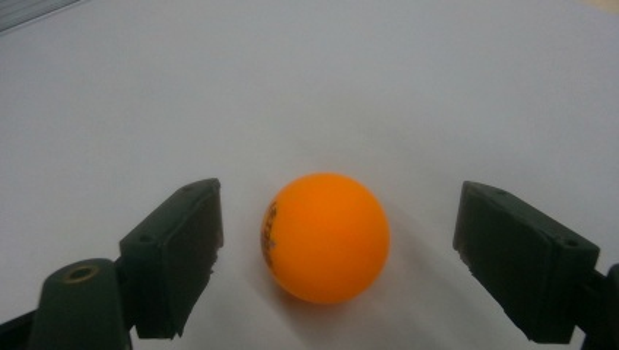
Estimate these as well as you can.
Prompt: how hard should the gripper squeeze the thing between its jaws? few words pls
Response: Lightly, just enough to hold it.

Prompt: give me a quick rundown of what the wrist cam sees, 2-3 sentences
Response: An orange ball with some dark printing on its left side sits on a plain, pale grey-white surface. Two dark gripper fingers are open on either side of it, not touching it. The rest of the surface in view looks clear.

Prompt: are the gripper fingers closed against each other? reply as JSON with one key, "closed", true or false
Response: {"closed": false}

Prompt: Tell me the distance from the viewpoint to the point at <415, 171>. In inches, please.
Response: ~5.5 in

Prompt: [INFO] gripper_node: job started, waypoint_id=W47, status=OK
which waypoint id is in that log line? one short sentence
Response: The waypoint id is W47.

